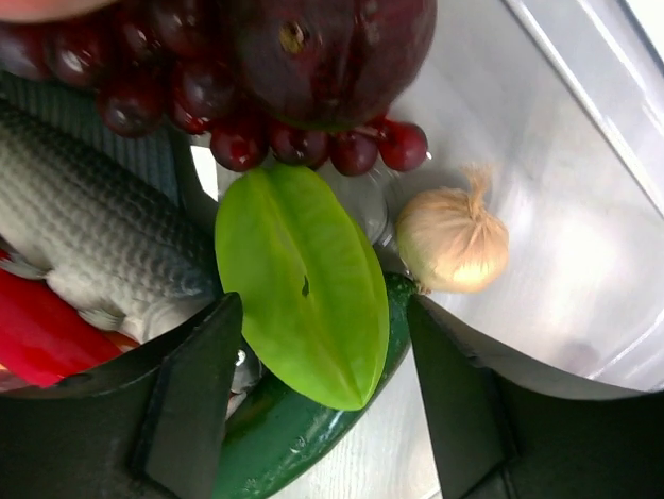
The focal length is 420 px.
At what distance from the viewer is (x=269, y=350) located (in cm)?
15.0

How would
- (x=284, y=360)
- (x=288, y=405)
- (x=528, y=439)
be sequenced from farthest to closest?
(x=288, y=405), (x=284, y=360), (x=528, y=439)

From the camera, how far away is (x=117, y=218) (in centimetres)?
15.3

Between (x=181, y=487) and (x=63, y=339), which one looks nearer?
(x=181, y=487)

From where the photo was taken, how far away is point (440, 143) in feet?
0.58

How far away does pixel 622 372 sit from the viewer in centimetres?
24.6

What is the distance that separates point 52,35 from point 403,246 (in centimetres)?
13.4

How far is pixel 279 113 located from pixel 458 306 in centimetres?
15.5

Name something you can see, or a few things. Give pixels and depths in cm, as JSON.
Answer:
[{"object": "dark purple plum", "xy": [332, 48], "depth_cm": 8.9}, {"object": "garlic bulb", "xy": [450, 242], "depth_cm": 15.8}, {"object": "green star fruit", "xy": [301, 282], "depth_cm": 14.1}]

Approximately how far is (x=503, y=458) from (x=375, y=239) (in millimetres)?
132

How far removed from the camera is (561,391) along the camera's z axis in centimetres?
6.6

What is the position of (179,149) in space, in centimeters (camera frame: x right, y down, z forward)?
(-6.3, -4.1, 16.9)

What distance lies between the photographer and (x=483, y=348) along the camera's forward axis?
95 millimetres

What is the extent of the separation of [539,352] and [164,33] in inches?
9.34

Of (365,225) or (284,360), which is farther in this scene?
(365,225)

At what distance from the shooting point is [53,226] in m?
0.15

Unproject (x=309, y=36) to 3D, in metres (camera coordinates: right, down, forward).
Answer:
(-0.005, -0.045, 0.088)

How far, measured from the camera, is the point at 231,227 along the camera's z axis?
0.15 metres
